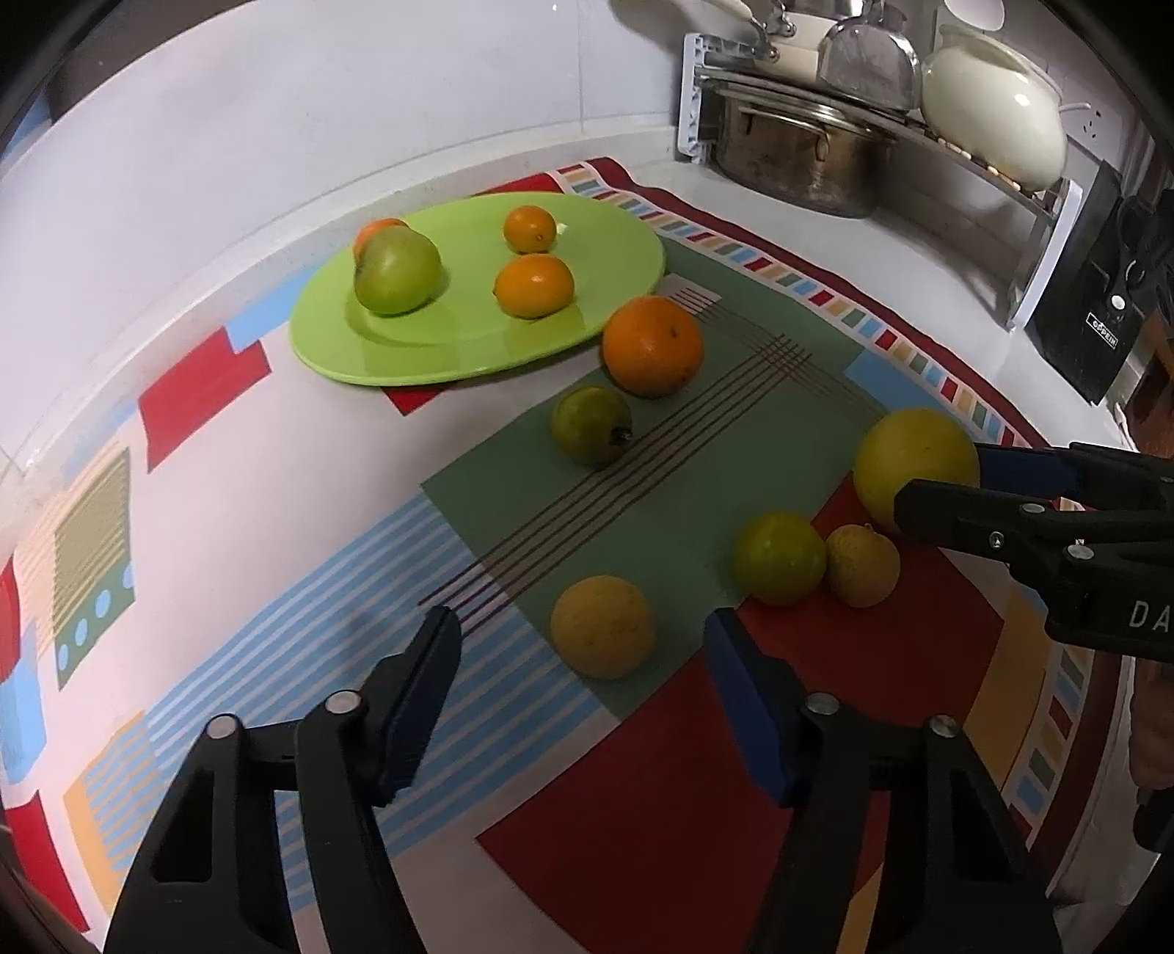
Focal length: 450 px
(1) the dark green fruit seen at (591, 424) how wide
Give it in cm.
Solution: 2.8 cm
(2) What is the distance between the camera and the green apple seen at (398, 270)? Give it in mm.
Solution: 193 mm
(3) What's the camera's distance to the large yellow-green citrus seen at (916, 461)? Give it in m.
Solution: 0.117 m
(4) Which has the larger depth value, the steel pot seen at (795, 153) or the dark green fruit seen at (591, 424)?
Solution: the steel pot
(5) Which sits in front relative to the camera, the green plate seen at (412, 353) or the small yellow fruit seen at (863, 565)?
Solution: the small yellow fruit
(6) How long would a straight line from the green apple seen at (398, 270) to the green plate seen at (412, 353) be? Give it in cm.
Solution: 5.1 cm
